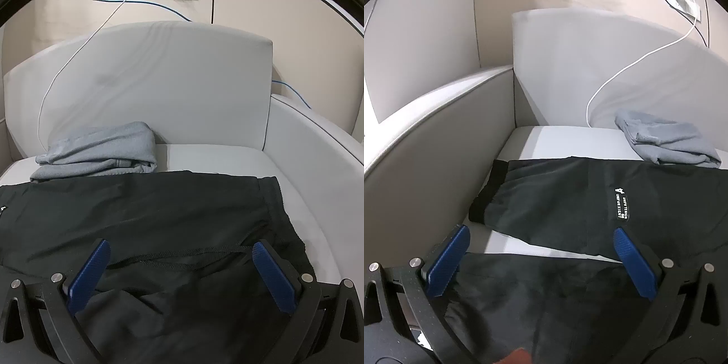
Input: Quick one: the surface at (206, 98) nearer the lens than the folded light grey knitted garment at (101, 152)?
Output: No.
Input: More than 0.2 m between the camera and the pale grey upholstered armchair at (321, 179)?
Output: Yes.
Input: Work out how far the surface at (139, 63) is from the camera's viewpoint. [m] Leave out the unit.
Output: 0.440
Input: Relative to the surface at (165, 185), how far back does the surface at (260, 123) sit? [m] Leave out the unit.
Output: 0.198
